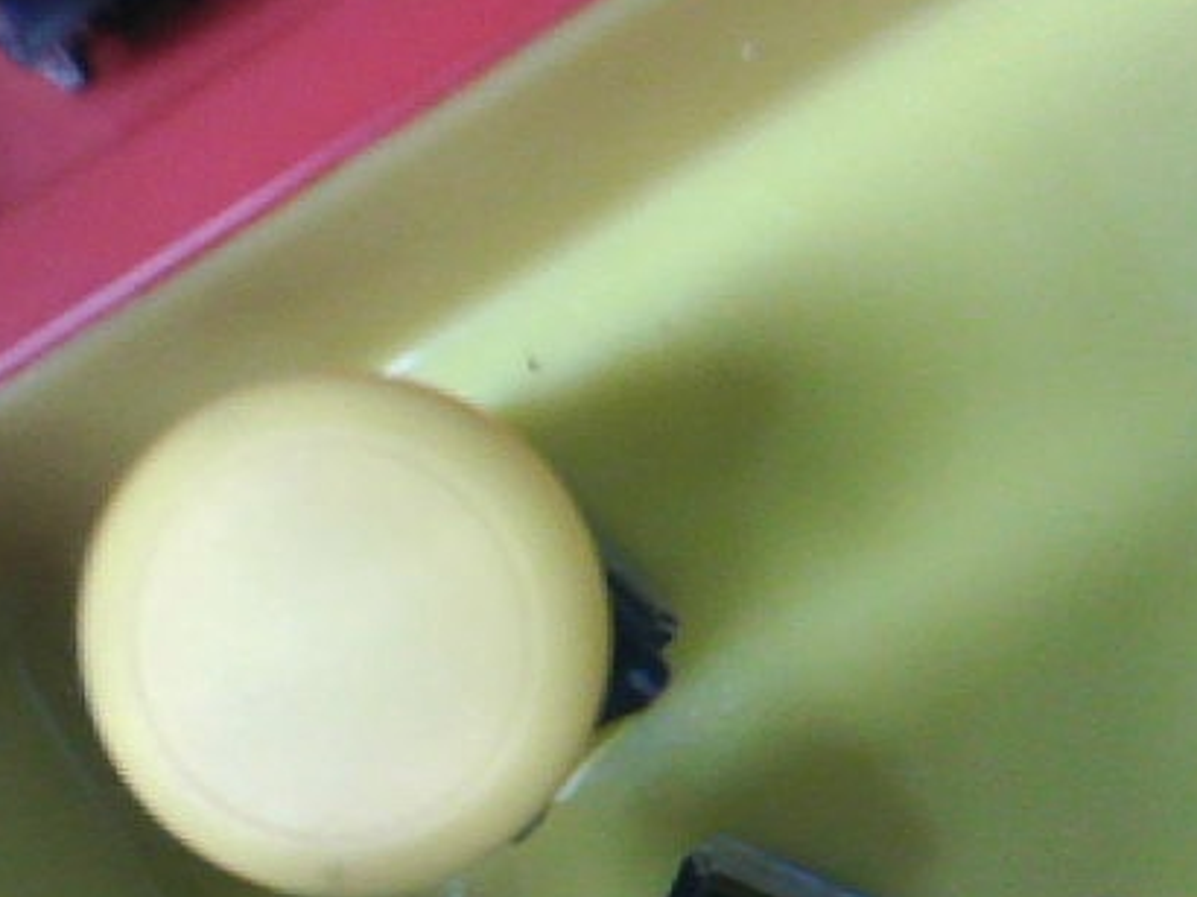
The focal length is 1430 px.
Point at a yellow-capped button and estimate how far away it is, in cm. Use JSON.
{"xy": [351, 623], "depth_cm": 10.5}
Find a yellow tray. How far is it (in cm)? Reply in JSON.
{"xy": [1075, 369], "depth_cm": 17.9}
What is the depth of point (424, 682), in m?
0.105
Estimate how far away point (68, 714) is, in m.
0.183
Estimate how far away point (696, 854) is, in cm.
17.4
